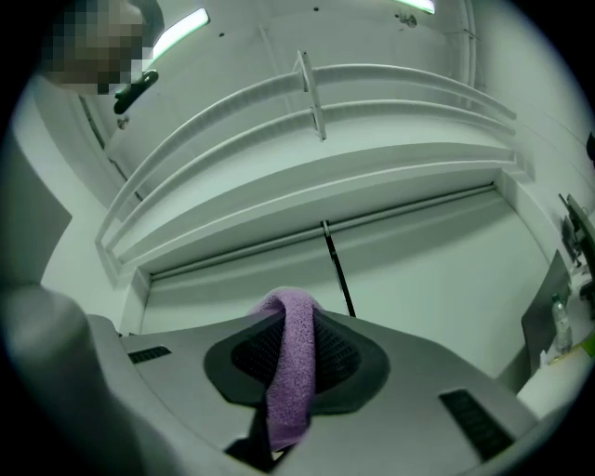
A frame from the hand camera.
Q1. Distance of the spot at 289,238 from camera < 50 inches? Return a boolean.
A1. true

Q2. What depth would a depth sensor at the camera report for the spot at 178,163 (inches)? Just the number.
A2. 25.6

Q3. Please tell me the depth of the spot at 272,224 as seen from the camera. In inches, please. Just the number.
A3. 31.7

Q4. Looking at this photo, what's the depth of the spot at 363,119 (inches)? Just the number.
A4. 23.5

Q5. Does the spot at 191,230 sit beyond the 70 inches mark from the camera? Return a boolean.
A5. false

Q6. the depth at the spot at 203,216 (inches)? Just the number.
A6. 36.1

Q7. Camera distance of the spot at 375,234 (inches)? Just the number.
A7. 29.4

